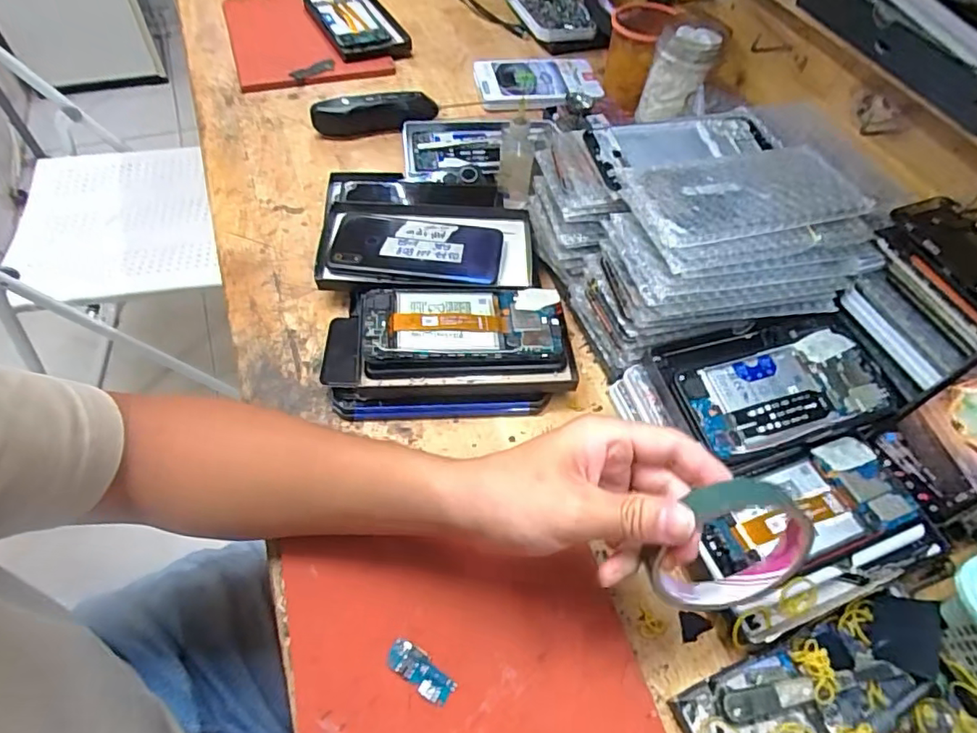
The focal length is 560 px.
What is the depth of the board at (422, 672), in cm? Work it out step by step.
Edge pixels: (391, 645), (449, 698)
Physical size ≈ 4.7 cm
Size in the image = √((449 - 391)² + (698 - 645)²) = 79 px
Depth = focal length × physical size / size in the image = 560 × 4.7 / 79 = 33.3 cm
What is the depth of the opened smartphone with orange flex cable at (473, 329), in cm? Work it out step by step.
Edge pixels: (363, 326), (561, 324)
Physical size ≈ 16.3 cm
Size in the image = √((561 - 363)² + (326 - 324)²) = 198 px
Depth = focal length × physical size / size in the image = 560 × 16.3 / 198 = 46.1 cm
